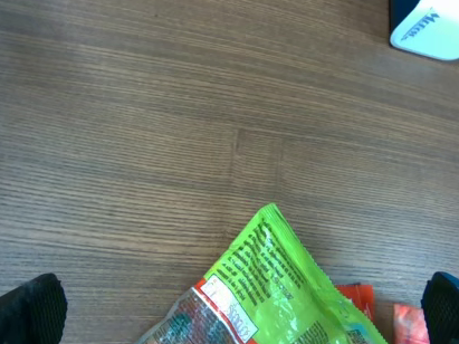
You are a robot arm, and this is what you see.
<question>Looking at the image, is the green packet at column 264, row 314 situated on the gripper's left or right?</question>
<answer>right</answer>
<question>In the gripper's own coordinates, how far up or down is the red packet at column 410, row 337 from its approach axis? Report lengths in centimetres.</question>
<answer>15.1 down</answer>
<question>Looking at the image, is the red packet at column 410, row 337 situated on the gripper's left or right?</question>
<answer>right</answer>
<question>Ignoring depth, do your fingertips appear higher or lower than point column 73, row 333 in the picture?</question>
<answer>higher</answer>
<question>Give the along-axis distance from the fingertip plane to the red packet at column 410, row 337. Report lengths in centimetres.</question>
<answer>10.6</answer>
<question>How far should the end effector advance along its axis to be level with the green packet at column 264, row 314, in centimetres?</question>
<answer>9.2</answer>
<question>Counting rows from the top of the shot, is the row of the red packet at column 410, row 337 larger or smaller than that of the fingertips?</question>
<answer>larger</answer>
